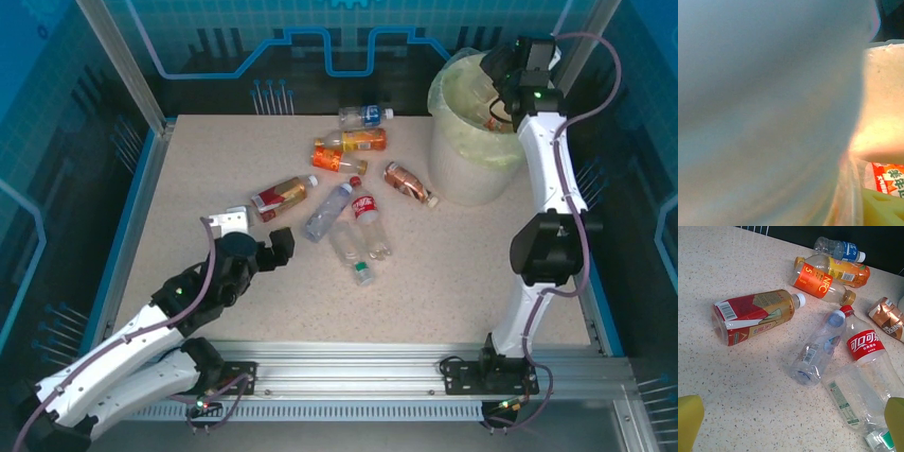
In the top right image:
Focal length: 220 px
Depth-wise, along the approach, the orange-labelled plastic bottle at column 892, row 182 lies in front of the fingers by 109 millimetres.
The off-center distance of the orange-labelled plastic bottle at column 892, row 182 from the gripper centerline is 131 millimetres right.
